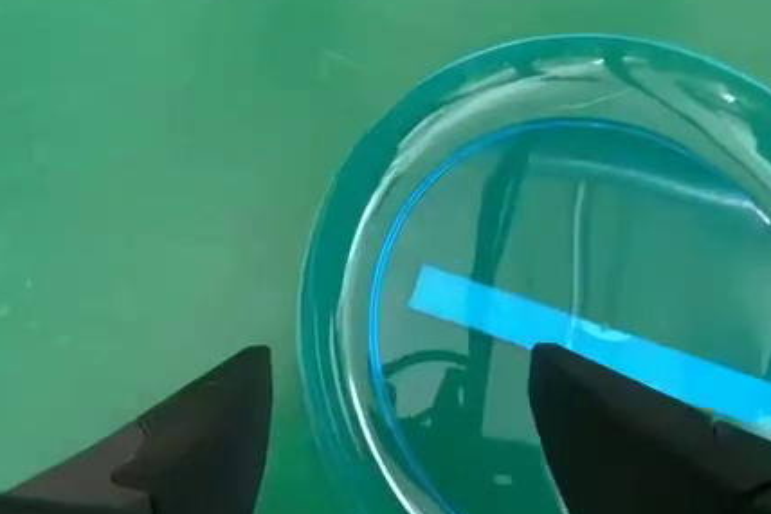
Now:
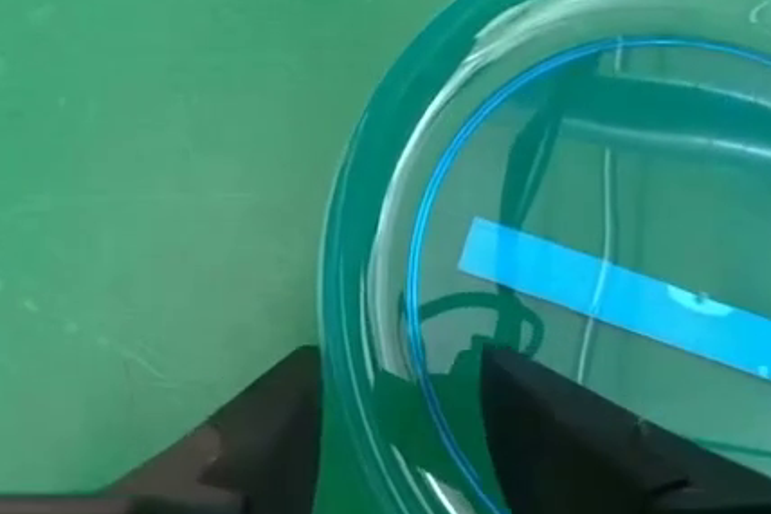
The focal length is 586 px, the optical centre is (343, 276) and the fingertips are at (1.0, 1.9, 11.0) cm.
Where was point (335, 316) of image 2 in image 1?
[311, 348]
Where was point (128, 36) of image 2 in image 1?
[143, 122]
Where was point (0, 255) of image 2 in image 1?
[37, 301]
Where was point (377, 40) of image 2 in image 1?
[344, 126]
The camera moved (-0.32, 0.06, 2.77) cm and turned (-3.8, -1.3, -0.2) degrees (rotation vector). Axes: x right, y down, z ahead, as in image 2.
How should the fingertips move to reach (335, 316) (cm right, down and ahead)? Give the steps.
Same point in image 1: (311, 348)
Lens distortion: small
With the camera's turn undone = (311, 348) rotated by (3.8, 1.3, 0.2) degrees = (324, 309)
Disparity in x = 324 − 335 = -11 px
Pixels from centre = 324 − 343 = -19 px
Depth = (focal length × move right − pixels from centre × move ahead) ÷ disparity = (586 × (-0.32) − (-19) × 2.77) ÷ (-11) = (-187.52 − (-52.63)) ÷ (-11) = -134.89 ÷ (-11) = 12.3 cm
Right of the camera = (x − centre x) × depth ÷ focal length = (335 − 343) × 12.3 ÷ 586 = -0.2 cm
Down from the camera = (y − centre y) × depth ÷ focal length = (316 − 276) × 12.3 ÷ 586 = 0.8 cm
From the fingertips = (right, down, depth) − fingertips = (-0.2, 0.8, 12.3) − (1.0, 1.9, 11.0) = (-1.2, -1.1, 1.3) cm
Between the fingers? no
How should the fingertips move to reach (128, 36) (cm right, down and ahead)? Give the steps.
Same point in image 1: (143, 122)
Lens distortion: small
With the camera's turn undone = (143, 122) rotated by (3.8, 1.3, 0.2) degrees = (155, 80)
Disparity in y = 80 − 36 = 44 px
Pixels from centre = 80 − 276 = -196 px
Depth = (focal length × move down − pixels from centre × move ahead) ÷ disparity = (586 × 0.06 − (-196) × 2.77) ÷ 44 = (35.16 − (-542.92)) ÷ 44 = 578.08 ÷ 44 = 13.1 cm
Right of the camera = (x − centre x) × depth ÷ focal length = (128 − 343) × 13.1 ÷ 586 = -4.8 cm
Down from the camera = (y − centre y) × depth ÷ focal length = (36 − 276) × 13.1 ÷ 586 = -5.4 cm
From the fingertips = (right, down, depth) − fingertips = (-4.8, -5.4, 13.1) − (1.0, 1.9, 11.0) = (-5.8, -7.3, 2.1) cm
Between the fingers? no
